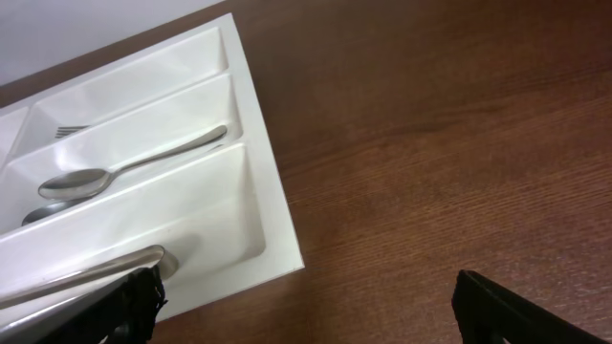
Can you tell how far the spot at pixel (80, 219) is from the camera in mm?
241 millimetres
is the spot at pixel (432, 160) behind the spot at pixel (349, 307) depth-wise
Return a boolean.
true
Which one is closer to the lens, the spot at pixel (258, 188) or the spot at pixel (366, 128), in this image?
the spot at pixel (258, 188)
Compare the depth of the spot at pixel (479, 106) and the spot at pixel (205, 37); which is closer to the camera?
the spot at pixel (479, 106)
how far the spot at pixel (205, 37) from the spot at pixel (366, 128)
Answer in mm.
226 millimetres
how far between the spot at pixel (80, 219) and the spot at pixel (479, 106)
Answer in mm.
337 millimetres
